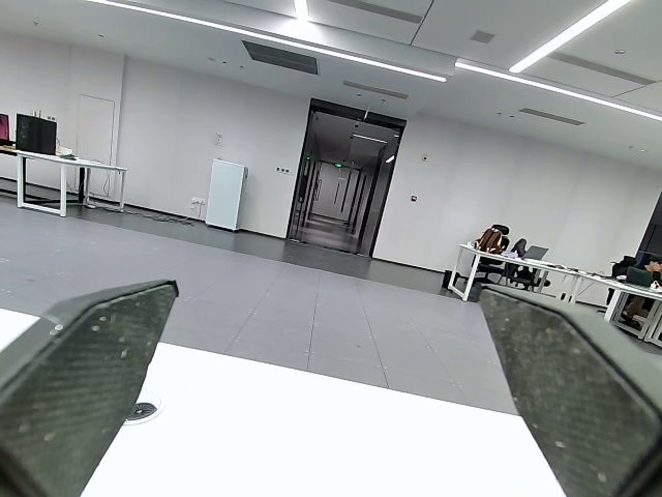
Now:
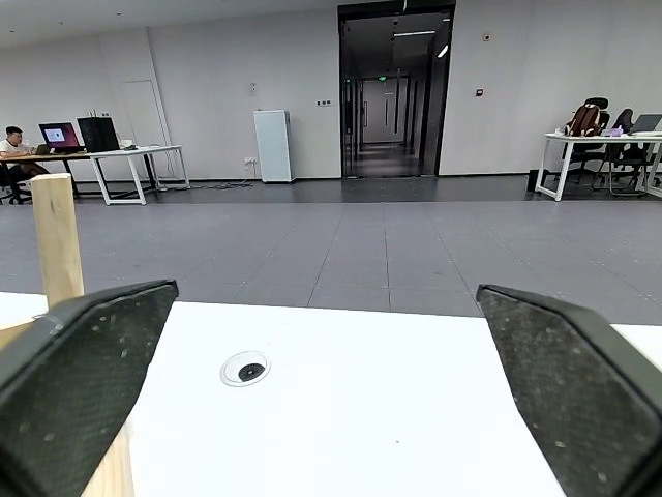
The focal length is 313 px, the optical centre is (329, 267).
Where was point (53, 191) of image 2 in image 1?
out of view
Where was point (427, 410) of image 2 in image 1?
[316, 464]
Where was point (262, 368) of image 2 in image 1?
[153, 408]
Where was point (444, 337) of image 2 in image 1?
[345, 398]
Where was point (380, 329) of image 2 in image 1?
[288, 383]
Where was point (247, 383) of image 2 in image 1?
[136, 422]
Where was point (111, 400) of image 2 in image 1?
on the gripper
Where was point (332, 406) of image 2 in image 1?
[224, 452]
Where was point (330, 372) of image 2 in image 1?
[230, 418]
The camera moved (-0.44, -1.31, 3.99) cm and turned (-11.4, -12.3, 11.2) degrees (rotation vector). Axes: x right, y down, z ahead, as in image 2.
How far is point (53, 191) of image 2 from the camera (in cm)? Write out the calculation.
Same point in image 1: out of view, so can't triangulate
Depth by eye ≈ 19.9 cm
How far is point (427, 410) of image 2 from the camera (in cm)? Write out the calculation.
Same point in image 1: (316, 464)
Lens distortion: small
Corrected for the turn = (316, 464) rotated by (11.4, 12.3, -11.2) degrees = (412, 382)
Shift in y = 382 − 410 = -28 px
Pixels from centre = 382 − 267 = 115 px
Depth = (focal length × move down − pixels from centre × move ahead) / shift = (313 × (-1.31) − 115 × 3.99) / (-28) = (-410.03 − 458.85) / (-28) = -868.88 / (-28) = 31.0 cm
